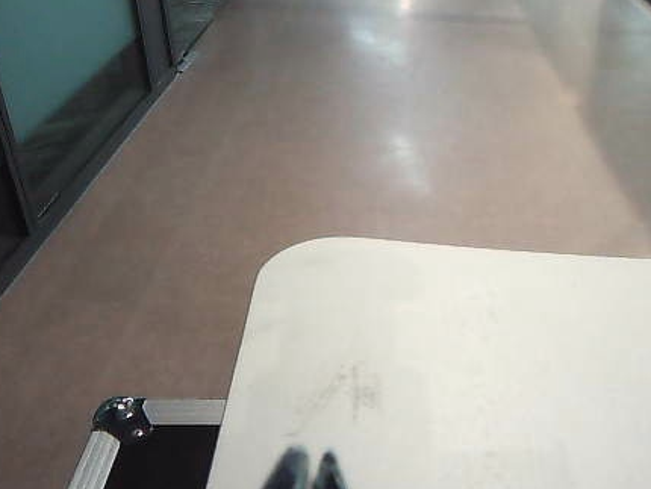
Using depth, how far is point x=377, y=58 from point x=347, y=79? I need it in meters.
around 0.30 m

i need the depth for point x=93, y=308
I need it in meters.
around 1.64 m

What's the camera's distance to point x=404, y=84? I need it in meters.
around 2.79 m

